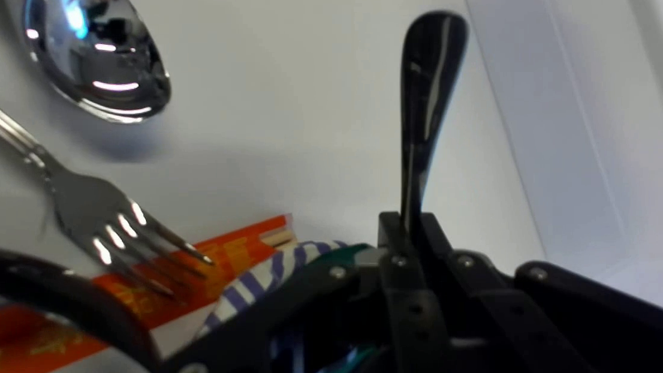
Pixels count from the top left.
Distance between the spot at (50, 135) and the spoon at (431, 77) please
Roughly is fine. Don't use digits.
six inches
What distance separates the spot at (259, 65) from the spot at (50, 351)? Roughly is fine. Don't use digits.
six inches
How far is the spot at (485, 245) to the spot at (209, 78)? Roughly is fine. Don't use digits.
eight inches
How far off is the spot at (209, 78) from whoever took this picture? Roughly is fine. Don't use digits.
nine inches
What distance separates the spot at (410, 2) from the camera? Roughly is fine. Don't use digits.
thirteen inches
